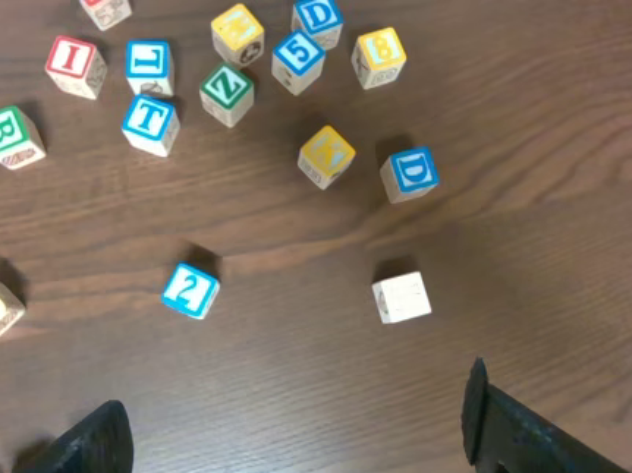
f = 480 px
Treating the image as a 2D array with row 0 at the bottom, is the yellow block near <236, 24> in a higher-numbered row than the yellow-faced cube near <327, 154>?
yes

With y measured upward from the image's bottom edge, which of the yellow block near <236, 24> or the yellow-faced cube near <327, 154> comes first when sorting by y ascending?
the yellow-faced cube

